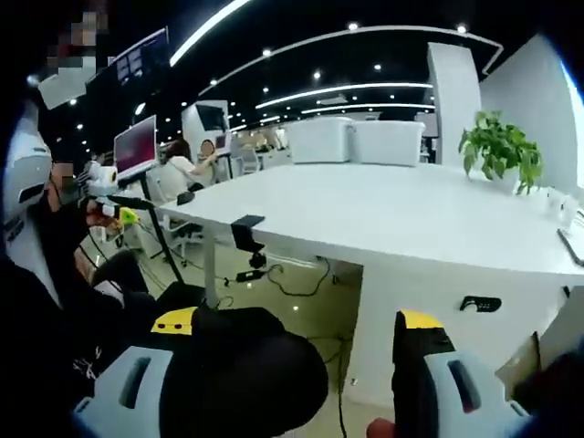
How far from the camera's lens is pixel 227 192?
0.67 meters

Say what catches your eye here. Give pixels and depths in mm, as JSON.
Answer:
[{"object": "fixture", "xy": [247, 226], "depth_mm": 336}, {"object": "desk", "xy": [401, 210], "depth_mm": 343}]

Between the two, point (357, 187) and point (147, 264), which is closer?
point (357, 187)

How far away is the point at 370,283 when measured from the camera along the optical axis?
0.25 m

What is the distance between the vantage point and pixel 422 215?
308 millimetres

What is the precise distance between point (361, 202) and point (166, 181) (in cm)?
181.6

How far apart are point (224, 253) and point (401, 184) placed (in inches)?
63.73

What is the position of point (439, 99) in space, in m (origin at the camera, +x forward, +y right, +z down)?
(1.808, 1.986, -1.724)

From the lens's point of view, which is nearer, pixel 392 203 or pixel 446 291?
pixel 446 291

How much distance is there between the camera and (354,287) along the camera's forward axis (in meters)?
1.16

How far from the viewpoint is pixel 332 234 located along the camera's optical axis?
0.922ft

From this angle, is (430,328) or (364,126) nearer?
(430,328)

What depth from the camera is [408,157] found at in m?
0.86

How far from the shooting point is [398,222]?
0.29 metres

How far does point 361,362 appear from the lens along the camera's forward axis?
13.22 inches

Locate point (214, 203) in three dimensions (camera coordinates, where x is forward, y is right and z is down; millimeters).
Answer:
(533, -253, -47)

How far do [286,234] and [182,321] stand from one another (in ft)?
0.74

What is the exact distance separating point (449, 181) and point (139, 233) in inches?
99.76
